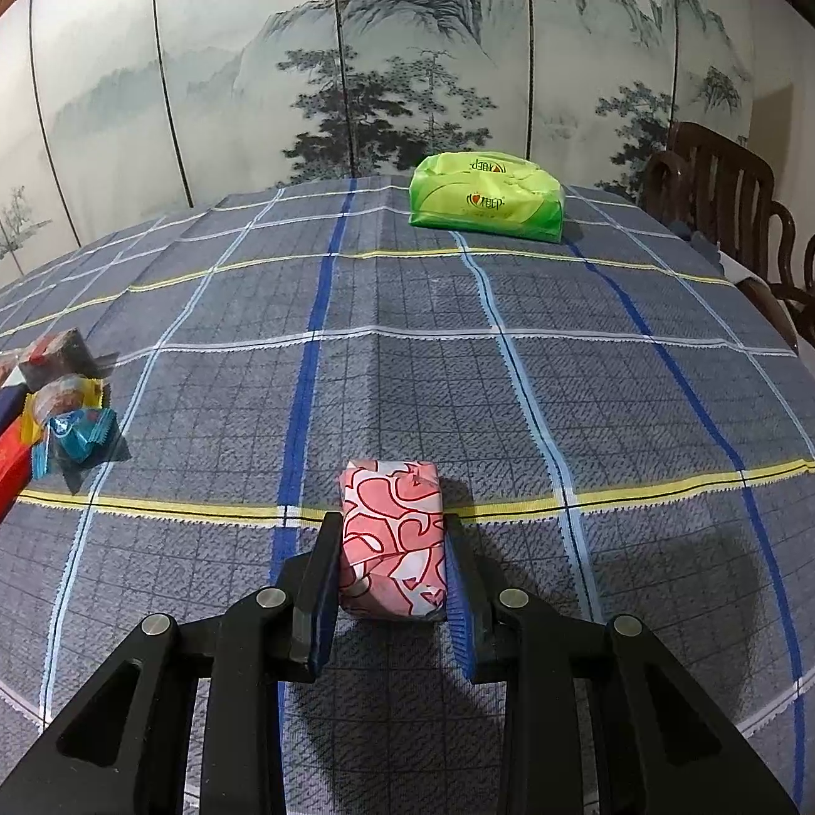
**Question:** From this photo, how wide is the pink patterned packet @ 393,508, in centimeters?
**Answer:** About 2.8 cm across.

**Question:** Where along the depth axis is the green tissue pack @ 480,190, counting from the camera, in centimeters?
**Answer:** I'd say 27.2 cm.

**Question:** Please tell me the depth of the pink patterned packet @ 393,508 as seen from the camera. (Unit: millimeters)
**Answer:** It's roughly 111 mm from the lens.

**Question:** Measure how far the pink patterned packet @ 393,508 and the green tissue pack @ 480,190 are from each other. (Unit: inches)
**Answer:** About 11.0 in.

